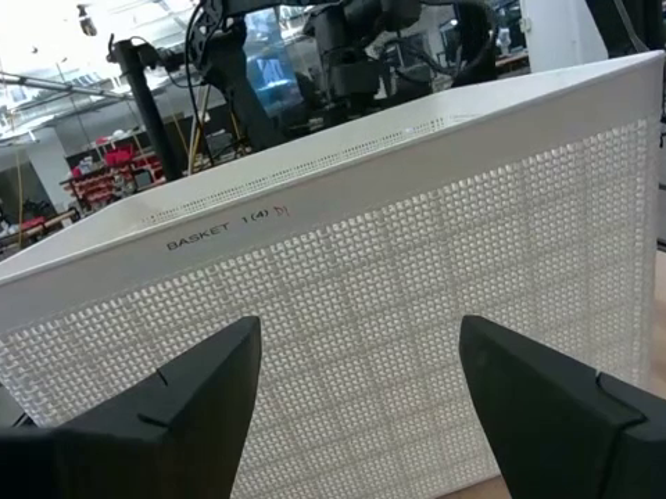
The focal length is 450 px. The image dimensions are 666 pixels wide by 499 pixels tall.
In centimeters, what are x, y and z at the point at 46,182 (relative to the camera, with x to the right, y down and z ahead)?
(-298.7, -70.1, 457.5)

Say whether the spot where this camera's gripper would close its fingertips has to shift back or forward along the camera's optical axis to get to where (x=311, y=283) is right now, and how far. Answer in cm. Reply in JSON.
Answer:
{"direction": "forward", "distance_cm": 6.4}

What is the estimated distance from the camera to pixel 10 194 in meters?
4.409

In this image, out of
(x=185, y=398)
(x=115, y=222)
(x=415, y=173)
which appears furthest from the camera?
(x=115, y=222)

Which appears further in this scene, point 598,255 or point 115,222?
point 115,222

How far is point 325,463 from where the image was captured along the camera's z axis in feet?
0.663

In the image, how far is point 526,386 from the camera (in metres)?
0.078

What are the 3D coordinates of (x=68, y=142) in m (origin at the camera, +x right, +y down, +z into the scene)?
(-2.743, -1.115, 4.565)

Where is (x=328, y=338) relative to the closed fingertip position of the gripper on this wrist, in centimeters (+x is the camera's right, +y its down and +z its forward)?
(-0.9, 1.5, 6.9)

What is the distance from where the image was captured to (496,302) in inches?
7.57

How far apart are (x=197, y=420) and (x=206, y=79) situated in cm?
73.4

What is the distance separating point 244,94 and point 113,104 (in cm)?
462.4

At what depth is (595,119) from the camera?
0.551ft

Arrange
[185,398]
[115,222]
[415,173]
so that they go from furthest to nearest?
[115,222], [415,173], [185,398]

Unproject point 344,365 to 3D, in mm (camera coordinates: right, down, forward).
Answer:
(5, 48, 185)

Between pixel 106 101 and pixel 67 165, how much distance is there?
0.783 metres

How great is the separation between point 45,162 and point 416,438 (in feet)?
17.594

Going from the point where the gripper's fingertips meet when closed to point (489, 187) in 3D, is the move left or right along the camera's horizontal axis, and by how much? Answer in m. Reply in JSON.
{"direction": "right", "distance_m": 0.052}

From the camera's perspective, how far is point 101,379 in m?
0.167

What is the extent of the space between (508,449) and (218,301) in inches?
4.35

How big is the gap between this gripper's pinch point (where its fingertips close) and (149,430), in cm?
6.2

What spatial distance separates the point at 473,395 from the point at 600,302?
13.8 cm

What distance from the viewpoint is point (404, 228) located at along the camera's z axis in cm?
17.2

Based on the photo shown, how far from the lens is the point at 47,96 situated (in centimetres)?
438.7

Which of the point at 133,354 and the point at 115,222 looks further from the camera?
the point at 115,222

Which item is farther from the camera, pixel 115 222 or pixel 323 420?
pixel 115 222

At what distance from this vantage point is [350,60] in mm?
532
